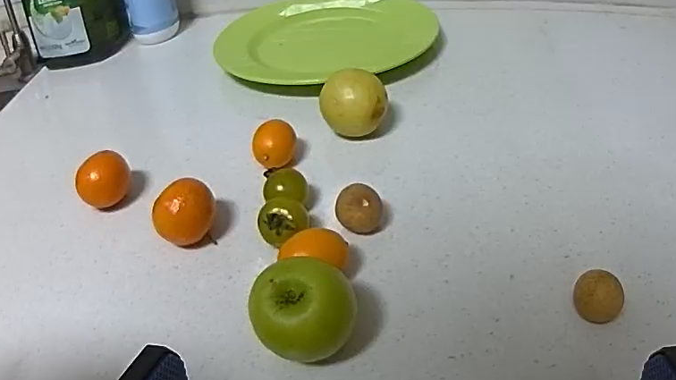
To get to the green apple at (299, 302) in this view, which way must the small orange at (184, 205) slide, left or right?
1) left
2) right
2) right
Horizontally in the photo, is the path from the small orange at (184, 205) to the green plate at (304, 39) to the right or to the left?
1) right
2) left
1) right
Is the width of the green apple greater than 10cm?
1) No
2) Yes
1) No
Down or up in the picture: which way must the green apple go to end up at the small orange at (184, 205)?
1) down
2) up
2) up
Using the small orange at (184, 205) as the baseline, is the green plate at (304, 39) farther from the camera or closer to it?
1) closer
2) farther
2) farther
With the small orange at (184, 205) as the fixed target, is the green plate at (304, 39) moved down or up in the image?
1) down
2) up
1) down
